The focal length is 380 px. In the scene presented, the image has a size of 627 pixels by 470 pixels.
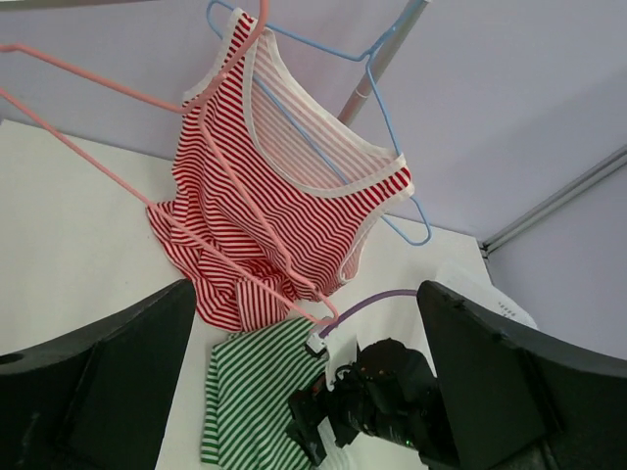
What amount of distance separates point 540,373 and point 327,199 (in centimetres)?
44.8

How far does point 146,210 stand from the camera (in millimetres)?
681

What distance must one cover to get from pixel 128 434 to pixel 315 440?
16.90 inches

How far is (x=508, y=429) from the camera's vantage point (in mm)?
82

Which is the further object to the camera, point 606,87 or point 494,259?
point 494,259

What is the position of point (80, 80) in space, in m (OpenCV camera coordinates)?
(-0.379, -0.256, 0.611)

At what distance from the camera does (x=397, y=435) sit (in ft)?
1.310

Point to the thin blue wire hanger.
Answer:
(387, 117)

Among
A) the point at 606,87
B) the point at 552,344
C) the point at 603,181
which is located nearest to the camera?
the point at 552,344

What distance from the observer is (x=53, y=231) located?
591mm

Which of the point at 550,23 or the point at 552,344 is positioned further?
the point at 550,23

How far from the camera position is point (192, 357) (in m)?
0.580

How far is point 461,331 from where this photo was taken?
4.23 inches

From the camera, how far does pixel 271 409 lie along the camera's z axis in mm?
550

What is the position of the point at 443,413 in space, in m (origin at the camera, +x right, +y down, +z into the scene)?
(0.131, 0.178, 0.386)

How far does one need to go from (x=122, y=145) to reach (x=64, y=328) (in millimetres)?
366

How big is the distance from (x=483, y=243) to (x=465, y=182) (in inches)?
12.04

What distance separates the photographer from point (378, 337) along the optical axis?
2.473ft
